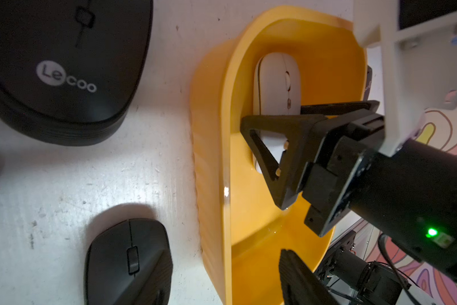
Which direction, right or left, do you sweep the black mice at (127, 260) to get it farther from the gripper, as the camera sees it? left
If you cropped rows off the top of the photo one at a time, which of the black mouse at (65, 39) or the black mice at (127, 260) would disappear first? the black mouse
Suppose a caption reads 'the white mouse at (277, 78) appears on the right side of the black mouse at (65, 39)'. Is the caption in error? no
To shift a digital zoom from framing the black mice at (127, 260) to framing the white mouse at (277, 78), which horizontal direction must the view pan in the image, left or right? right
